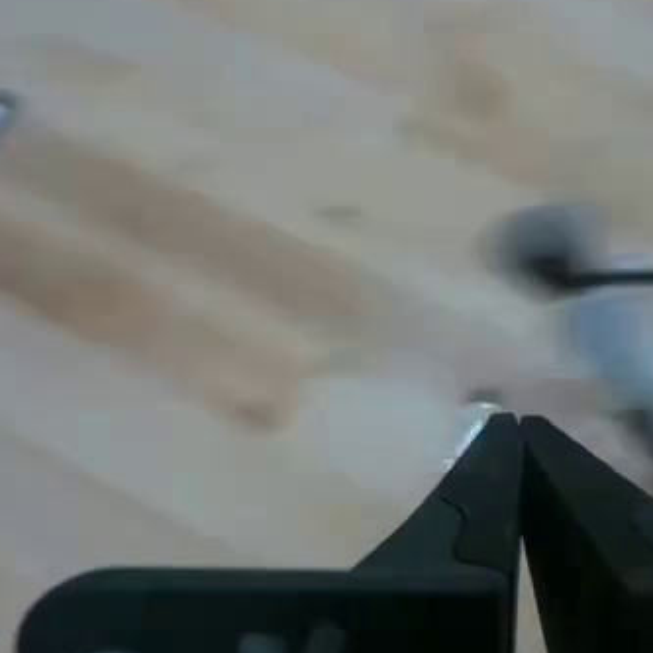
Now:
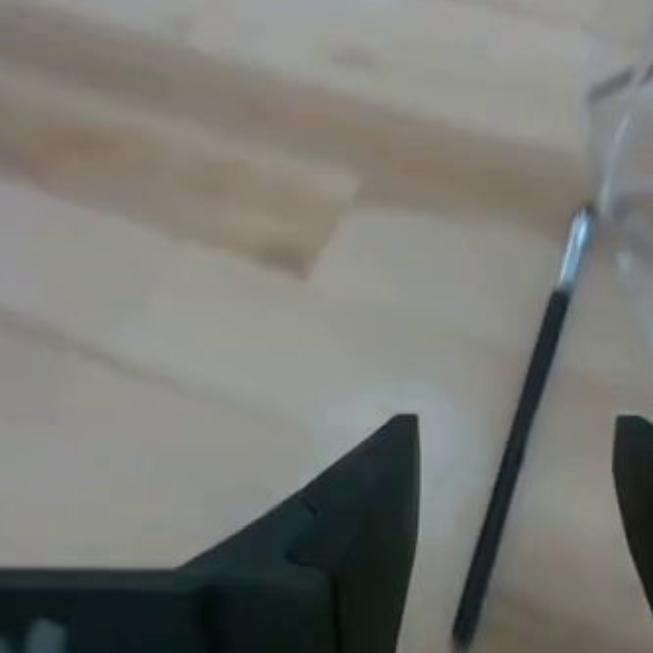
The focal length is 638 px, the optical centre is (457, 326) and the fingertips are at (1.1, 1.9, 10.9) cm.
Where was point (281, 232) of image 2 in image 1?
[253, 392]
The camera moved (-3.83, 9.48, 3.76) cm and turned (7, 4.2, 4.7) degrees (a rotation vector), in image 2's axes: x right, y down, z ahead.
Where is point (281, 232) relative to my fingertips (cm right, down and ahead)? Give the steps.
Match in image 1: (253, 392)
Lens distortion: small
Corrected for the turn = (253, 392) rotated by (-7, -4.2, -4.7) degrees = (205, 495)
Disparity in y = 495 - 232 = 263 px
Pixels from centre = 495 - 326 = 169 px
Depth = (focal length × move down - pixels from centre × move ahead) / disparity = (638 × 9.48 - 169 × 3.76) / 263 = (6048.24 - 635.44) / 263 = 5412.8 / 263 = 20.6 cm
Right of the camera = (x - centre x) × depth / focal length = (281 - 457) × 20.6 / 638 = -5.7 cm
Down from the camera = (y - centre y) × depth / focal length = (232 - 326) × 20.6 / 638 = -3.0 cm
From the fingertips = (right, down, depth) - fingertips = (-5.7, -3.0, 20.6) - (1.1, 1.9, 10.9) = (-6.8, -4.9, 9.7) cm
If I closed now, would that point be between the fingertips? no
